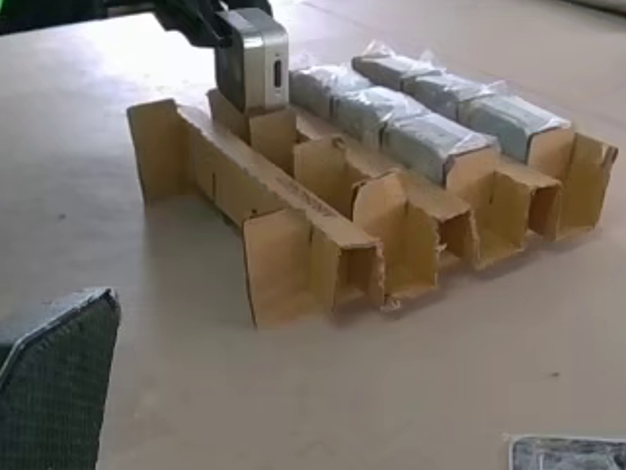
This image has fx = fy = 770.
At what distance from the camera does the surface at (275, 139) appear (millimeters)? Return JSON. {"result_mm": 390}
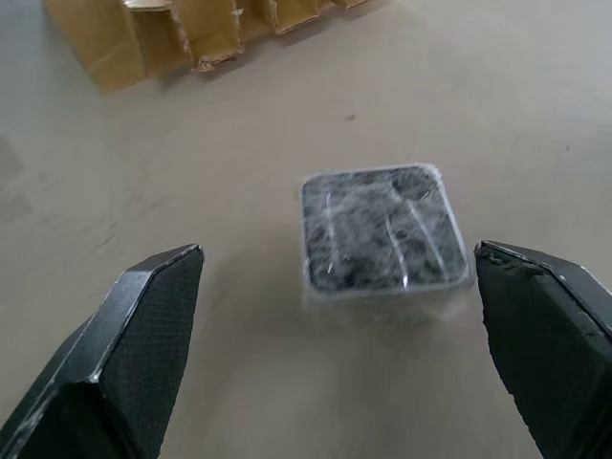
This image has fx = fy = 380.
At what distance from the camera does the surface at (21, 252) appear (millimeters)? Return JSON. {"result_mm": 135}
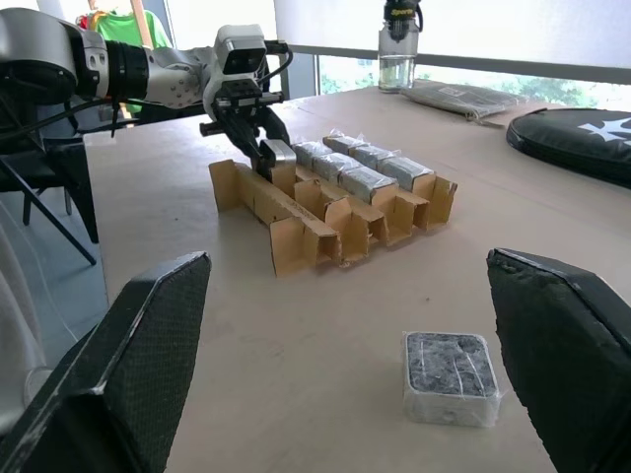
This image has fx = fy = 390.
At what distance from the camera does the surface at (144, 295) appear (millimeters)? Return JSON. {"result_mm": 71}
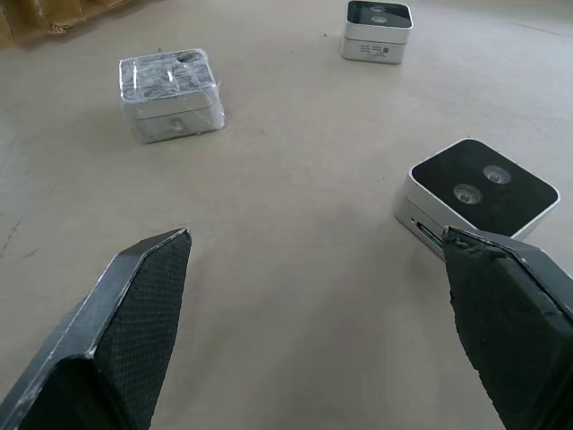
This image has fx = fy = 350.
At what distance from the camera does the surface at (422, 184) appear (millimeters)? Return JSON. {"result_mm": 123}
